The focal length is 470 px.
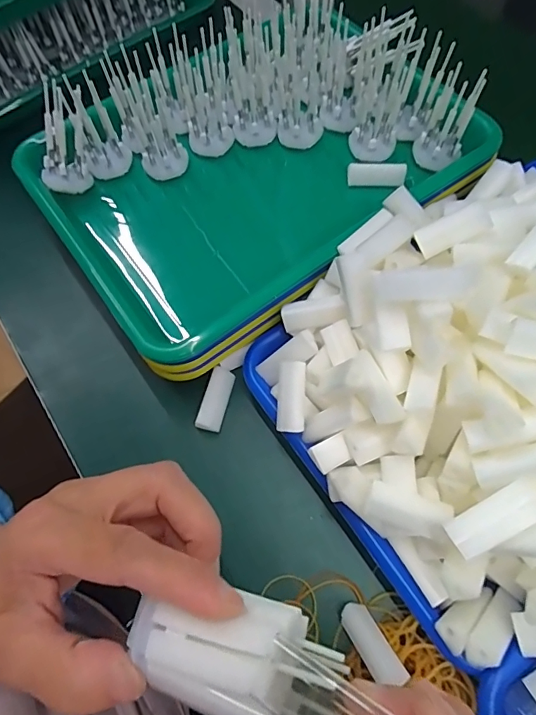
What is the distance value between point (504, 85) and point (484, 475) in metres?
1.49

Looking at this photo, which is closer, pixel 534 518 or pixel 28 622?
pixel 28 622

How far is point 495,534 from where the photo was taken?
0.23 meters

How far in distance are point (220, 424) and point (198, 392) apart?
0.03 metres

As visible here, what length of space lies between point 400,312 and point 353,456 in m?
0.09

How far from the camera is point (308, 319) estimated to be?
318mm

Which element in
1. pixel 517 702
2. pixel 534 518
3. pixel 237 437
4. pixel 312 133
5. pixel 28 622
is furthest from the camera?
pixel 312 133

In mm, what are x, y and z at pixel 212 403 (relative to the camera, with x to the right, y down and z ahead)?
(-40, 33, 339)

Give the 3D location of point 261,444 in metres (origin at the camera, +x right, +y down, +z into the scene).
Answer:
(-0.005, 0.063, 0.340)

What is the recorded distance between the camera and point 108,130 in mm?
376

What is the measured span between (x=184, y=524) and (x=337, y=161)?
1.136ft

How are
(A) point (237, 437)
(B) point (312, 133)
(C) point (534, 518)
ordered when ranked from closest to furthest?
(C) point (534, 518)
(A) point (237, 437)
(B) point (312, 133)

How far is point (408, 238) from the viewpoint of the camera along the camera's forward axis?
1.016 feet

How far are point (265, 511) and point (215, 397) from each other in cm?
8.9

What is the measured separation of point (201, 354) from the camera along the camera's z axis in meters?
0.31

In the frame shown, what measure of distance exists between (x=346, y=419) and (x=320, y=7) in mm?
377

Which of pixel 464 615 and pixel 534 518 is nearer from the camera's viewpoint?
pixel 534 518

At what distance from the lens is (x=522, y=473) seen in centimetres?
22.9

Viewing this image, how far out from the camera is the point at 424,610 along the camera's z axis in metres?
0.27

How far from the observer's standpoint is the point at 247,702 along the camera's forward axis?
0.15 metres

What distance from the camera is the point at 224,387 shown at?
13.75 inches

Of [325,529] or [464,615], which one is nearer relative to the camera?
[464,615]

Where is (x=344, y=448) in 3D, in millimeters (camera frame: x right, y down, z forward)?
(47, 56, 288)
